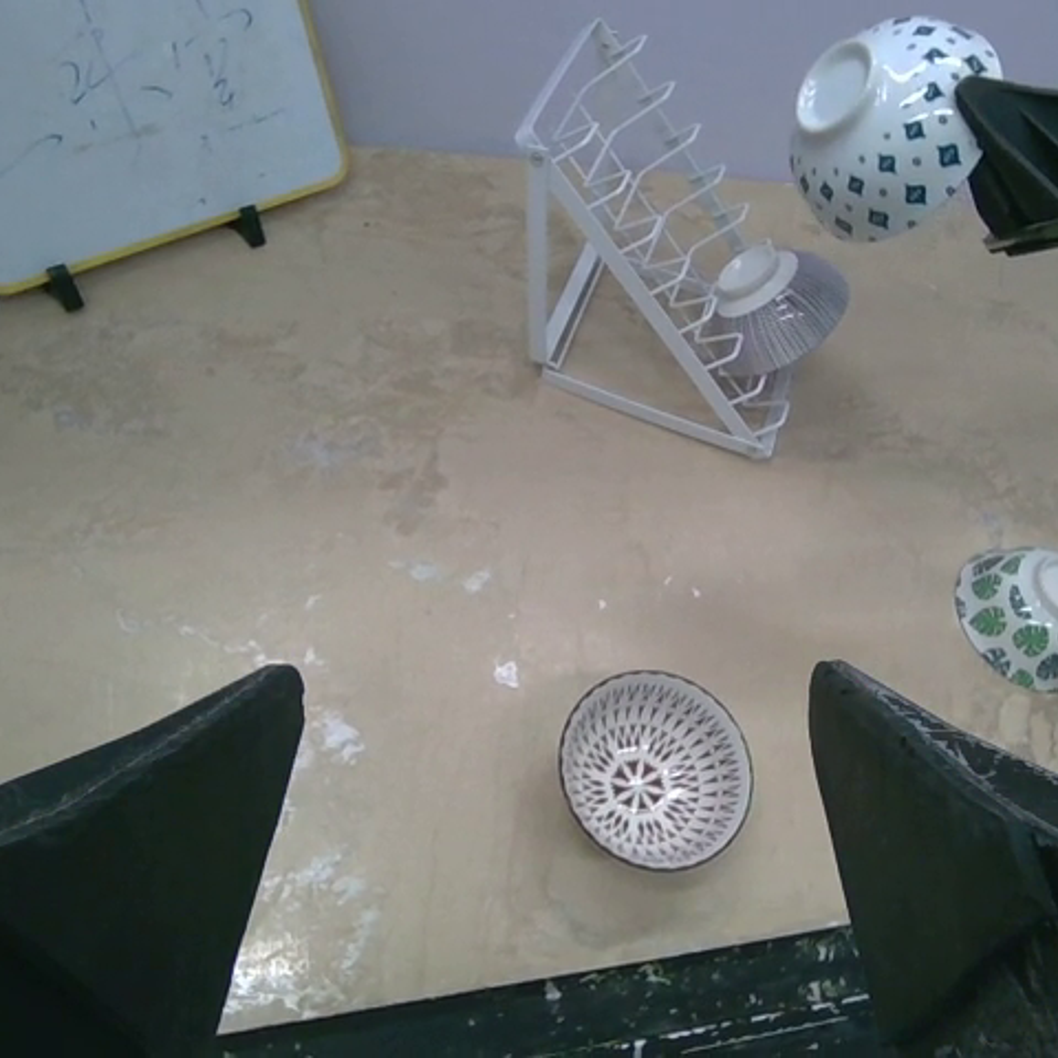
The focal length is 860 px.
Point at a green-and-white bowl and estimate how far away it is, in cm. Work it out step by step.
Location: (1034, 616)
Opposite edges: (1009, 677), (1050, 552)
Size in pixels = √((1050 − 1009)² + (677 − 552)²) = 132 px
Real size ≈ 10.1 cm
Depth = focal length × real size / size in pixels = 860 × 10.1 / 132 = 65.8 cm
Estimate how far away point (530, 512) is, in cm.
62.3
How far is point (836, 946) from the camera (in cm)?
51.9
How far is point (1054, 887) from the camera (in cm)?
7.0
